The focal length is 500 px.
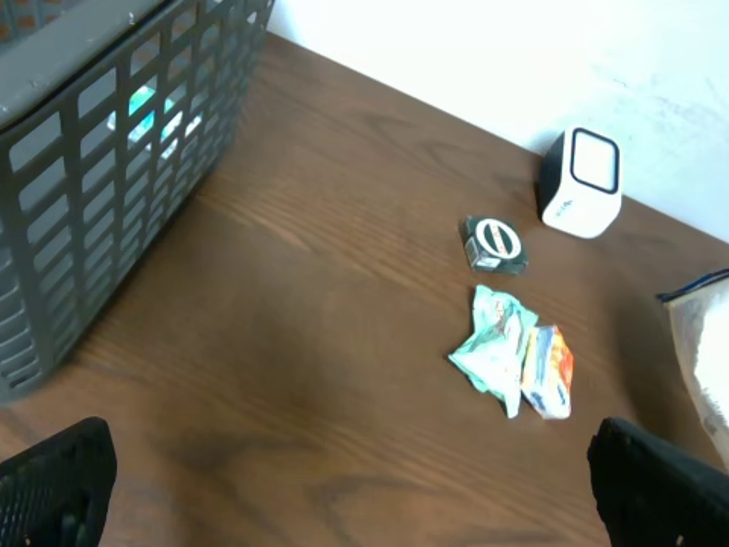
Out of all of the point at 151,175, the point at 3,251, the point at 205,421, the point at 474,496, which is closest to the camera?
the point at 3,251

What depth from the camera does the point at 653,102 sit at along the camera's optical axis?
65.7 cm

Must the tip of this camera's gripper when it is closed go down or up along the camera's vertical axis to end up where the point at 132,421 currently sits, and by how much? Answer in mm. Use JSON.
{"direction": "down", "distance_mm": 72}

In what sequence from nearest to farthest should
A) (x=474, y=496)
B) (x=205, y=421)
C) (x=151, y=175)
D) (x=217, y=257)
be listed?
1. (x=151, y=175)
2. (x=205, y=421)
3. (x=474, y=496)
4. (x=217, y=257)

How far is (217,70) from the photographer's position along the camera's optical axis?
0.336m

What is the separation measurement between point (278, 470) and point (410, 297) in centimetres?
21.5

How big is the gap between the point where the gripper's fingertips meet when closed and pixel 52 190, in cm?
17.1

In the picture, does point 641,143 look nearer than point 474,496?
No

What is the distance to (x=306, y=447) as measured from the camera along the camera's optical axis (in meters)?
0.378

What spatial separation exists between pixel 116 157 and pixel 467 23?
53.5cm

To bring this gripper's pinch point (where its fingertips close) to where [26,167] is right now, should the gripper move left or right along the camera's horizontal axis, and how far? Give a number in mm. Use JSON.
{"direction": "left", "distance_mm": 117}

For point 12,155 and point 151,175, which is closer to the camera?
point 12,155

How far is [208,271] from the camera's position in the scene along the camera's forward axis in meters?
0.437

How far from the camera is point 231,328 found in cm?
41.3

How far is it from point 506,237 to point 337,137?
0.769 ft

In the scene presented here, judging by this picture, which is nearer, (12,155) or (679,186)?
(12,155)

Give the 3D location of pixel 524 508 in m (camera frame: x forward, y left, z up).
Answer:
(0.413, -0.133, -0.196)

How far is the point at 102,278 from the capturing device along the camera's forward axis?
313mm

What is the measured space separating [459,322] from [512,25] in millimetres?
392

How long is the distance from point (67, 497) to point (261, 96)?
1.925 feet

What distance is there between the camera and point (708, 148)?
68.5cm

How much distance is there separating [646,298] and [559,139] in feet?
0.765

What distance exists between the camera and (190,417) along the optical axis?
36.1 centimetres

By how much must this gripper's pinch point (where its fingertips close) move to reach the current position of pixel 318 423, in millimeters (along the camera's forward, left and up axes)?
(298, 33, -86)

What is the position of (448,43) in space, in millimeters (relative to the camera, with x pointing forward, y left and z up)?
(654, -111, 304)

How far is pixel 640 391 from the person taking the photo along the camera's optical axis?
1.758ft

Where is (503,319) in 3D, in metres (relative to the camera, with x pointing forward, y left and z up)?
(0.482, -0.134, -0.045)
